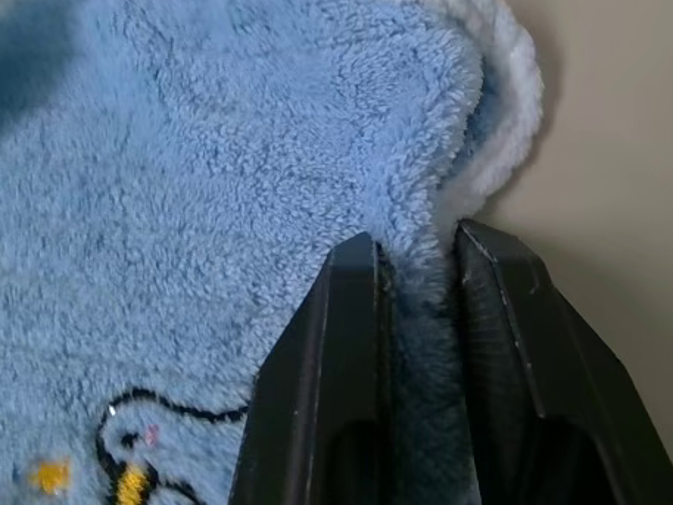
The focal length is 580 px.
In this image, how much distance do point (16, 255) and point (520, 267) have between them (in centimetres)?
8.9

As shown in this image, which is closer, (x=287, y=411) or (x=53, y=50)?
(x=287, y=411)

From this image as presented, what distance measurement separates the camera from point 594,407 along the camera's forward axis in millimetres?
61

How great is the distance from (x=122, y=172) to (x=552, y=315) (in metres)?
0.080

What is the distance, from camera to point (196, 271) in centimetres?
10.3

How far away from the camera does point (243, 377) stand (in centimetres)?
9.3

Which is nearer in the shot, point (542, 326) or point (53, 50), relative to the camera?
point (542, 326)

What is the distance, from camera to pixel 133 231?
0.348ft

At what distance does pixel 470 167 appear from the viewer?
0.322ft

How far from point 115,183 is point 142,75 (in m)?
0.021

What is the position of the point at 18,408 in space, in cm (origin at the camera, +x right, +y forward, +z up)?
(-5.2, 9.8, -2.5)

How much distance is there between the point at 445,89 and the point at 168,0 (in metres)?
0.057

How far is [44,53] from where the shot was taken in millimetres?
115

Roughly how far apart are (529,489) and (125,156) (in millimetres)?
88

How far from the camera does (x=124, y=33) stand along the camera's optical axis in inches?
4.37

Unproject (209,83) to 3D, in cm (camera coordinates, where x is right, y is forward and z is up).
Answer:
(-2.3, 10.6, 3.1)

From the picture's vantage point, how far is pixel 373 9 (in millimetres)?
101

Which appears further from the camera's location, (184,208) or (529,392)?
(184,208)

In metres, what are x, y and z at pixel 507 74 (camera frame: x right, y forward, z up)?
(0.030, 0.099, 0.031)

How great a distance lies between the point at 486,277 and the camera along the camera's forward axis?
0.075 m
